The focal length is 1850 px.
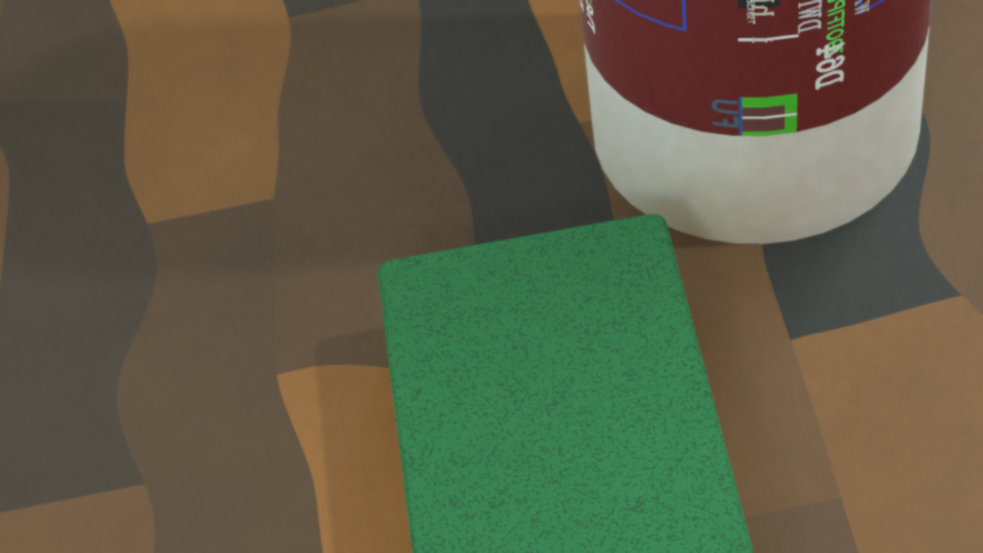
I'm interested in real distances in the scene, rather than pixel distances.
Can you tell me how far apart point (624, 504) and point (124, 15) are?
0.827 ft

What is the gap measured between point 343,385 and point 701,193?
10.2cm

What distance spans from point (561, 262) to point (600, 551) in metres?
0.080

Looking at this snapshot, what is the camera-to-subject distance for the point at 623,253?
44.1 cm

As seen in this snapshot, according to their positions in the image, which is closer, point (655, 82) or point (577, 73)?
point (655, 82)

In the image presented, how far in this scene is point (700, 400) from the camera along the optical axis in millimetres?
411

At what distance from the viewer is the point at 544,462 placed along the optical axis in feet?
1.330

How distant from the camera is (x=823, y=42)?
425 mm

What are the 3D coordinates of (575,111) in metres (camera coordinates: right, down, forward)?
(0.023, -0.046, 0.514)

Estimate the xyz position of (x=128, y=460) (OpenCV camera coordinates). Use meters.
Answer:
(-0.089, 0.045, 0.456)

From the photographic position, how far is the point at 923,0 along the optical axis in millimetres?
443

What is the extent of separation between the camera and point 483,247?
44.7 centimetres

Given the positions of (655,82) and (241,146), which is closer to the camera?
(655,82)

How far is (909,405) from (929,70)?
11.3 centimetres

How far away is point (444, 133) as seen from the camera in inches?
20.27

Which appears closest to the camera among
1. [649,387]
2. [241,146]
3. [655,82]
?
[649,387]

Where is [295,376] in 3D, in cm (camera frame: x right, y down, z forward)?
(-4.9, 2.5, 46.6)

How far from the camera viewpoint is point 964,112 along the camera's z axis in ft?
1.633

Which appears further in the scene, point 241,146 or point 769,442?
point 241,146

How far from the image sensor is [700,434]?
0.405 m

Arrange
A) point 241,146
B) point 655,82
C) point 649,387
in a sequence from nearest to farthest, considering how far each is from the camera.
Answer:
point 649,387, point 655,82, point 241,146

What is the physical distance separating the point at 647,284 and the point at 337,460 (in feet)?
0.284

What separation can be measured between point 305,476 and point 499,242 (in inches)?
2.89
